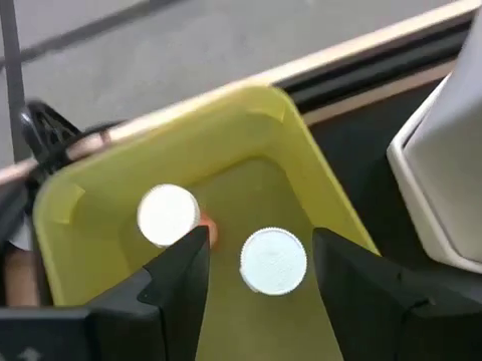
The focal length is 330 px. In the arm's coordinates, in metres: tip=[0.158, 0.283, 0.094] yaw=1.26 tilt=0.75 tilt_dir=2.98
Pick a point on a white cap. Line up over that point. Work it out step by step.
White cap: pixel (273, 254)
Going straight down, the gripper lands at: (266, 255)
Gap right in the picture ~ 0.003 m
Gap up in the picture ~ 0.000 m
Picture right, in the arm's axes = (cos(yaw), sin(yaw)) = (cos(1.26), sin(1.26)) = (0.306, 0.952)
Picture up, in the arm's axes = (-sin(yaw), cos(yaw)) = (-0.952, 0.306)
Move = gap right * picture right + gap up * picture up = 0.003 * (0.306, 0.952) + 0.000 * (-0.952, 0.306) = (0.001, 0.003) m
Target = tip + move = (0.158, 0.283) + (0.001, 0.003) = (0.159, 0.286) m
Length of the move = sqrt(0.001**2 + 0.003**2) = 0.003 m
Lined up before moving (within 0.02 m)? 0.003 < 0.02, so yes
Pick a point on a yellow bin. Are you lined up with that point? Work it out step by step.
Yellow bin: pixel (237, 151)
Going straight down, the gripper lands at: (266, 255)
Gap right in the picture ~ -0.018 m
Gap up in the picture ~ 0.075 m
Picture right, in the arm's axes = (cos(yaw), sin(yaw)) = (cos(1.26), sin(1.26)) = (0.306, 0.952)
Picture up, in the arm's axes = (-sin(yaw), cos(yaw)) = (-0.952, 0.306)
Move = gap right * picture right + gap up * picture up = -0.018 * (0.306, 0.952) + 0.075 * (-0.952, 0.306) = (-0.077, 0.006) m
Target = tip + move = (0.158, 0.283) + (-0.077, 0.006) = (0.081, 0.289) m
Length of the move = sqrt((-0.077)**2 + 0.006**2) = 0.077 m
Lined up (within 0.02 m)? 0.077 >= 0.02, so no
